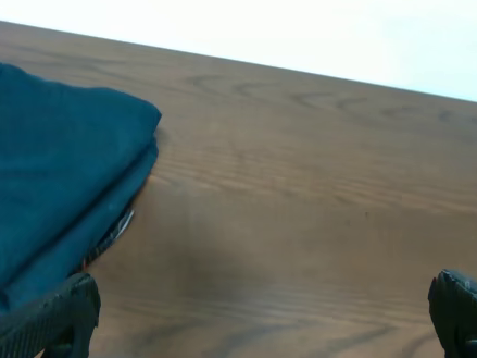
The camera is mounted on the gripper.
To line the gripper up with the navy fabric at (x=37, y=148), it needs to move 229 mm to the left.
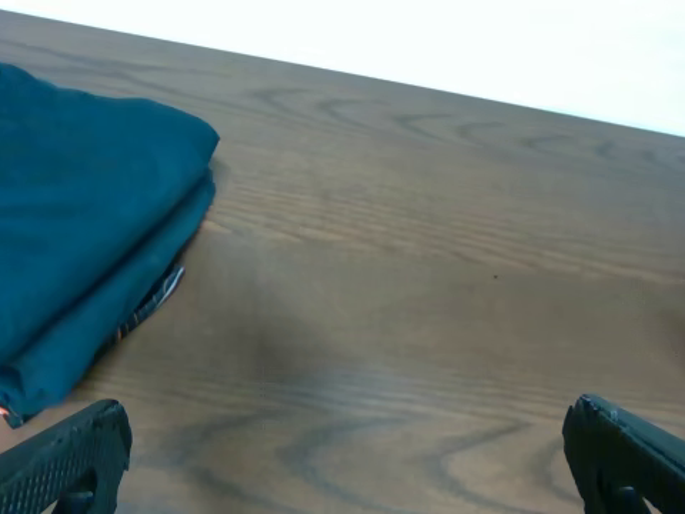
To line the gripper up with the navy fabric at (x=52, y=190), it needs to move 214 mm to the left.
